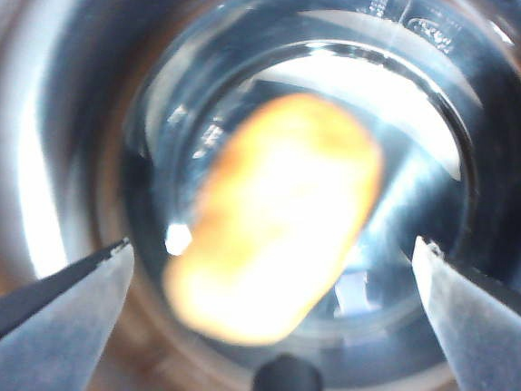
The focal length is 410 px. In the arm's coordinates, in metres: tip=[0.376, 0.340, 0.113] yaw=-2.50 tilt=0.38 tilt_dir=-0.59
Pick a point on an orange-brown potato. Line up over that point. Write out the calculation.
Orange-brown potato: at (280, 214)
Where the gripper would land: (291, 236)
Offset right in the image: about -0.005 m
Offset up in the image: about 0.009 m
Image right, in the arm's axes = (cos(yaw), sin(yaw)) = (cos(-2.50), sin(-2.50)) = (-0.801, -0.598)
Image up, in the arm's axes = (-sin(yaw), cos(yaw)) = (0.598, -0.801)
Move = offset right * image right + offset up * image up = -0.005 * (-0.801, -0.598) + 0.009 * (0.598, -0.801) = (0.009, -0.004) m
Goal = tip + move = (0.376, 0.340) + (0.009, -0.004) = (0.385, 0.336) m
Distance to move = sqrt(0.009^2 + (-0.004)^2) = 0.010 m
Lined up already (within 0.02 m)? 0.010 < 0.02, so yes
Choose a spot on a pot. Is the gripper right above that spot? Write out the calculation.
Pot: at (76, 92)
Where the gripper would land: (291, 236)
Offset right in the image: about -0.082 m
Offset up in the image: about 0.056 m
Image right, in the arm's axes = (cos(yaw), sin(yaw)) = (cos(-2.50), sin(-2.50)) = (-0.801, -0.598)
Image up, in the arm's axes = (-sin(yaw), cos(yaw)) = (0.598, -0.801)
Move = offset right * image right + offset up * image up = -0.082 * (-0.801, -0.598) + 0.056 * (0.598, -0.801) = (0.099, 0.004) m
Goal = tip + move = (0.376, 0.340) + (0.099, 0.004) = (0.475, 0.344) m
Distance to move = sqrt(0.099^2 + 0.004^2) = 0.099 m
Lined up (within 0.02 m)? 0.099 >= 0.02, so no
